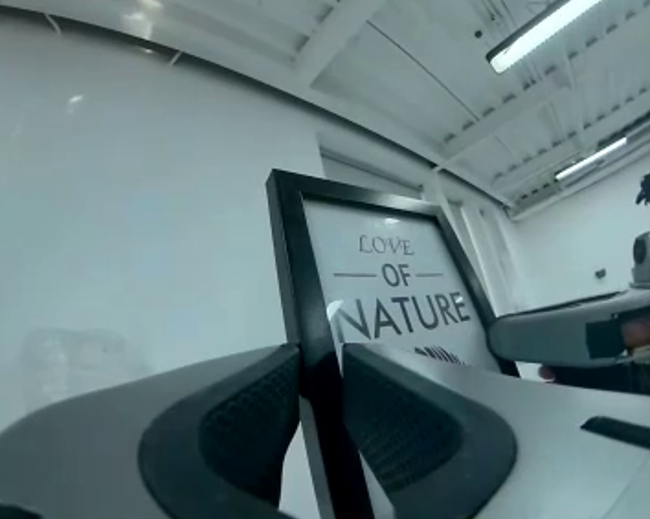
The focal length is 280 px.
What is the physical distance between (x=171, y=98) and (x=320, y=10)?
3.349ft

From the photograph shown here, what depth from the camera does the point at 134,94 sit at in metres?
0.892

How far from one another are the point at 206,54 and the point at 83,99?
0.727 meters

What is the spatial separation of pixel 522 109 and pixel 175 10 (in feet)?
9.760

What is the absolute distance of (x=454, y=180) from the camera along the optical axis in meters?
3.262

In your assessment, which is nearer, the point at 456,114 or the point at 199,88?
the point at 199,88

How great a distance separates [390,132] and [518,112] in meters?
1.401

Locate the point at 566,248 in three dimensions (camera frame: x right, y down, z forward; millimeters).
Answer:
(3886, -40, 3660)

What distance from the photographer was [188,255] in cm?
95.2

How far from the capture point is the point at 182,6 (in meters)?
1.031

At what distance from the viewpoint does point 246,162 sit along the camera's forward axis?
4.000 ft

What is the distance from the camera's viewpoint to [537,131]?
2.681 m

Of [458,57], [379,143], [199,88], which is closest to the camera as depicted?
[199,88]

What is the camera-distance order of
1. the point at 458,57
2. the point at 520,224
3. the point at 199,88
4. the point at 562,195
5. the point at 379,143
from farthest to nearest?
the point at 520,224 > the point at 562,195 > the point at 379,143 > the point at 458,57 > the point at 199,88

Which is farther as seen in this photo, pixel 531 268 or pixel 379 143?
pixel 531 268

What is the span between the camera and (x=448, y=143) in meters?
2.704

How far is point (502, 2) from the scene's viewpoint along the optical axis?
1.196 m

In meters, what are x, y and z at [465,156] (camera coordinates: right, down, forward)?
(1.700, -1.191, 2.947)

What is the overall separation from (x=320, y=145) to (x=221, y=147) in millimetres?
955

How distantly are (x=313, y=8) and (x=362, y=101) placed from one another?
3.018 ft

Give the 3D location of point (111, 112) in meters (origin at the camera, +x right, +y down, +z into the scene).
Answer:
(-0.850, -0.550, 0.818)

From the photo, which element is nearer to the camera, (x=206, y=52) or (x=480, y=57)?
(x=206, y=52)

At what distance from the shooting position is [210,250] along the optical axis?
1013 millimetres
